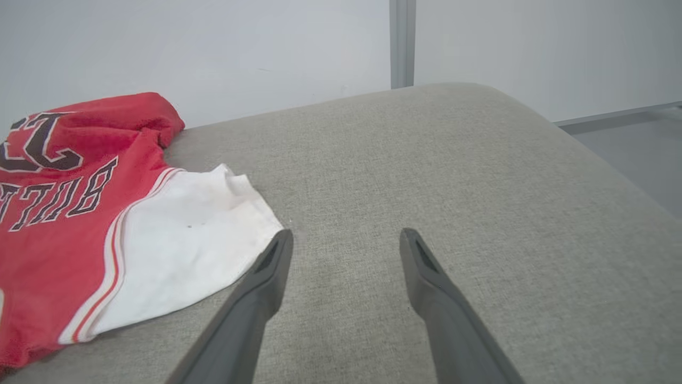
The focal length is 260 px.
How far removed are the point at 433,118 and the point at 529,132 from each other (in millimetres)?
97

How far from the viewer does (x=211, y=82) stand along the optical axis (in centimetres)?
47.9

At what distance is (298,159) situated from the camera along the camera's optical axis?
0.26 meters

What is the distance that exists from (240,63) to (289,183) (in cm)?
34.9

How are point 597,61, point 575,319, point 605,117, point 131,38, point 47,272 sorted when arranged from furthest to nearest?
point 605,117 > point 597,61 > point 131,38 > point 47,272 > point 575,319

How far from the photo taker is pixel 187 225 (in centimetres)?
18.8

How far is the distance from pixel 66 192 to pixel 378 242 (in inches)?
11.49

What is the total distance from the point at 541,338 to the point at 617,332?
44 mm

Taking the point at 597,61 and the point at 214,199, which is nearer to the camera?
the point at 214,199

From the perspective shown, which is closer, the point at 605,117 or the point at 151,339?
the point at 151,339

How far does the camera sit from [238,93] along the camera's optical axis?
501mm

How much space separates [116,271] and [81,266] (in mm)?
31

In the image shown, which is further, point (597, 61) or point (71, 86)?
point (597, 61)

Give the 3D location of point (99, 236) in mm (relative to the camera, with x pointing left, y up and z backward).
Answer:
(177, -33, -187)

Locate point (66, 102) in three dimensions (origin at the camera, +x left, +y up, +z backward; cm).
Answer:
(49.5, 16.2, -45.0)

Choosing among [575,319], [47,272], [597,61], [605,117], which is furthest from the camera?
[605,117]

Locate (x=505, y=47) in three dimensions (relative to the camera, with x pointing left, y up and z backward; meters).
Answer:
(-0.386, 0.336, -0.595)

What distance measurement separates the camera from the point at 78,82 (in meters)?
0.43

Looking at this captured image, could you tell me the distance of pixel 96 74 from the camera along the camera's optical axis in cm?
43.2

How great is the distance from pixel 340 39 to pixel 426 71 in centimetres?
23.3

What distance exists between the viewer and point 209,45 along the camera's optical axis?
17.32 inches

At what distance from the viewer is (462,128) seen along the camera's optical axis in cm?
27.9

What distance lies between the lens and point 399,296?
15.6cm
